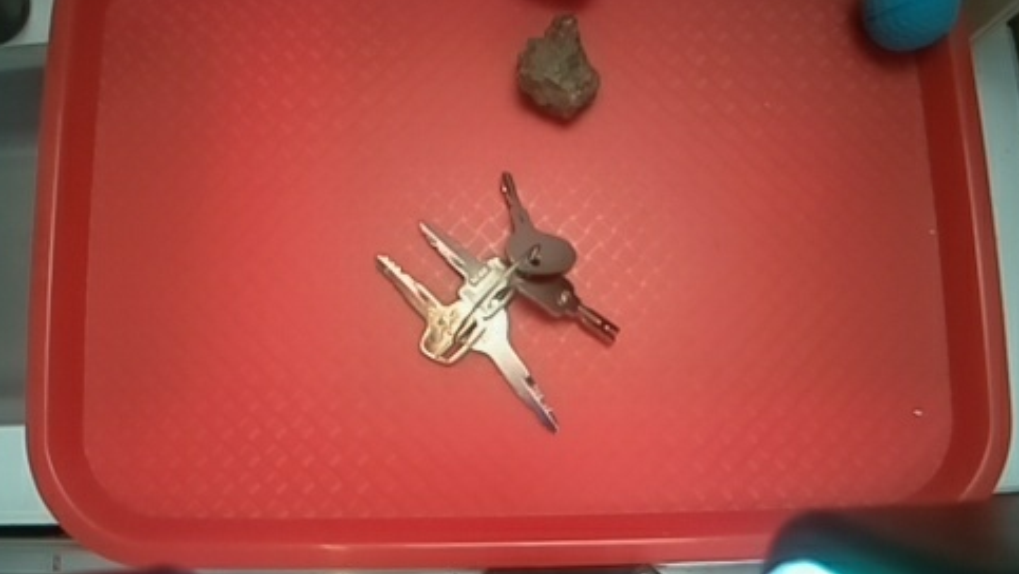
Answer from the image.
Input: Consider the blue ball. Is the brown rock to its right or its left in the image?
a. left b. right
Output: a. left
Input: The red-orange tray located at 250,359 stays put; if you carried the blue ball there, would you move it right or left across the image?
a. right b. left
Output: b. left
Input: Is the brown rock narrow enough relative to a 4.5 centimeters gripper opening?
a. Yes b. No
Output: a. Yes
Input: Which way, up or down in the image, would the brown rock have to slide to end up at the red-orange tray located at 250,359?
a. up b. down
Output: b. down
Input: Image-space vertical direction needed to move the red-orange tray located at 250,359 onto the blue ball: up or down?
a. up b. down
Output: a. up
